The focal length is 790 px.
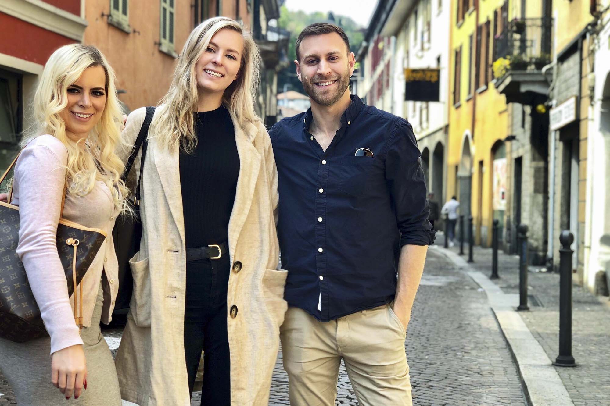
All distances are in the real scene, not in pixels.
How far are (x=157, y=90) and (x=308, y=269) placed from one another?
13683mm

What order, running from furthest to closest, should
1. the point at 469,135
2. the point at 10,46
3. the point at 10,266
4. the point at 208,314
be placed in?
the point at 469,135 > the point at 10,46 > the point at 208,314 > the point at 10,266

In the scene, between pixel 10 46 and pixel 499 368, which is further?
pixel 10 46

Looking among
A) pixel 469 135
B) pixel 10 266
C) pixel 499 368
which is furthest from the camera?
pixel 469 135

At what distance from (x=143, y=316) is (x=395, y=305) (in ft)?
3.05

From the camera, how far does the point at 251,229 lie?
2.97 m

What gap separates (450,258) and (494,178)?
516 centimetres

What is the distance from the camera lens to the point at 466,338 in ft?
24.7

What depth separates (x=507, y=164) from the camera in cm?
1980

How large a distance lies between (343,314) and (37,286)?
1.15 metres

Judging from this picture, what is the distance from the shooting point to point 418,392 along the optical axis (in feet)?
17.7

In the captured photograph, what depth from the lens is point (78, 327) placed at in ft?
7.93

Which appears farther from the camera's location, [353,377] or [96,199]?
[353,377]

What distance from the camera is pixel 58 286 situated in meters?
2.27

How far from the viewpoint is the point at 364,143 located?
2.99 metres

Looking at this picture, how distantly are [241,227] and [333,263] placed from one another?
14.7 inches

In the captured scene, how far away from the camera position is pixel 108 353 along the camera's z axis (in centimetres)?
255

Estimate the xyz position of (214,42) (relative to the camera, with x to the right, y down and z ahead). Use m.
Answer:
(-0.34, -0.60, 2.96)

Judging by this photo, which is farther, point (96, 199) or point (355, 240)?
point (355, 240)

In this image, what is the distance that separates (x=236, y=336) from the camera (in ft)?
9.50

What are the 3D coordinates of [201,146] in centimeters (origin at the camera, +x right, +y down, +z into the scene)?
(-39, -21, 295)

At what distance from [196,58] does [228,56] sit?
0.43 feet

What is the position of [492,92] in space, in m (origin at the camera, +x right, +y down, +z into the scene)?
(5.01, -2.96, 21.22)
